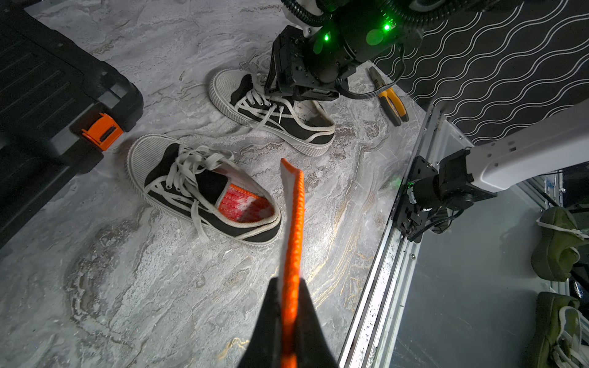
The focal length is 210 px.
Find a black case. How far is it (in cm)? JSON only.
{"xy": [58, 86], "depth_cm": 24.0}
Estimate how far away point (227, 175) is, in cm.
28.9
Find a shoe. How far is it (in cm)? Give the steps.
Position in the image: (193, 183)
Edges: (136, 141), (276, 236)
Size in pixels = √((276 − 136)² + (236 − 141)²) = 169 px
Actual size ≈ 23.2 cm
Distance from the camera = focal length × actual size ÷ size in pixels = 210 × 23.2 ÷ 169 = 28.8 cm
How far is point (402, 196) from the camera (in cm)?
46.8
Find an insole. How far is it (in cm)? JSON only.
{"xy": [244, 207], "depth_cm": 30.0}
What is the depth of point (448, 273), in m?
0.451
